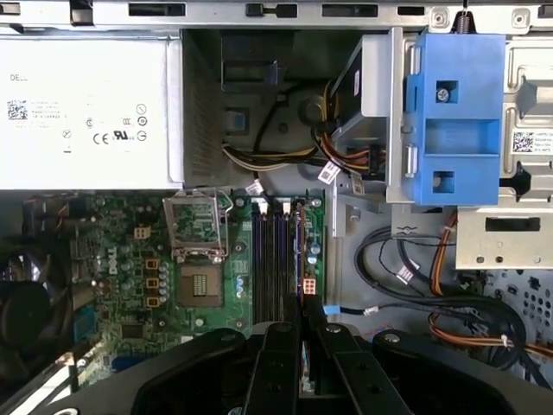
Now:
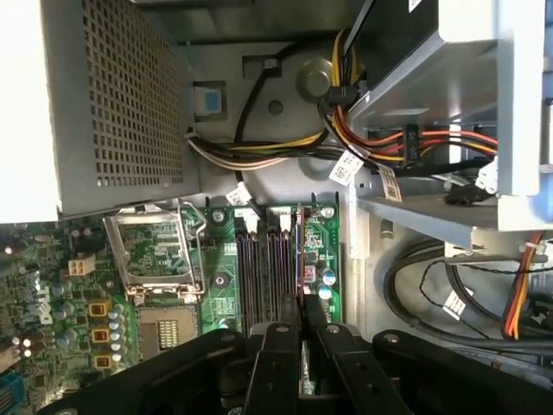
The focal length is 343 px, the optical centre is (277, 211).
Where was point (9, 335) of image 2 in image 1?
[86, 280]
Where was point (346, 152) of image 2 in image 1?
[329, 162]
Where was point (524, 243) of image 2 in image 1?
[443, 226]
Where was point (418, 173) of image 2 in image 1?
[378, 178]
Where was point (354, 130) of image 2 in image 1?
[337, 147]
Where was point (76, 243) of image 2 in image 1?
[138, 217]
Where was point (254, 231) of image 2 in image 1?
[265, 212]
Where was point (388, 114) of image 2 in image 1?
[356, 139]
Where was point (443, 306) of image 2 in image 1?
[397, 274]
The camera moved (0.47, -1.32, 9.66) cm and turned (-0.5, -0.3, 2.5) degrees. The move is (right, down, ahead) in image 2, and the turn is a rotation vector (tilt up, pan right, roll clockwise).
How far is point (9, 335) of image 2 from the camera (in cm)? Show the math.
Same point in image 1: (86, 280)
Lens distortion: small
Without the rotation = (86, 280) rotated by (0.5, 0.3, -2.5) degrees = (92, 285)
Disparity in x = 92 - 9 = 83 px
Pixels from centre = 92 - 277 = -185 px
Depth = (focal length * move right - pixels from centre * move ahead) / disparity = (343 * 0.47 - (-185) * 9.66) / 83 = (161.21 - (-1787.1)) / 83 = 1948.31 / 83 = 23.5 cm
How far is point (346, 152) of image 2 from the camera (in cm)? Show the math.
Same point in image 1: (329, 162)
Lens distortion: small
Without the rotation = (329, 162) rotated by (0.5, 0.3, -2.5) degrees = (329, 157)
Disparity in x = 329 - 346 = -17 px
Pixels from centre = 329 - 277 = 52 px
Depth = (focal length * move right - pixels from centre * move ahead) / disparity = (343 * 0.47 - 52 * 9.66) / (-17) = (161.21 - 502.32) / (-17) = -341.11 / (-17) = 20.1 cm
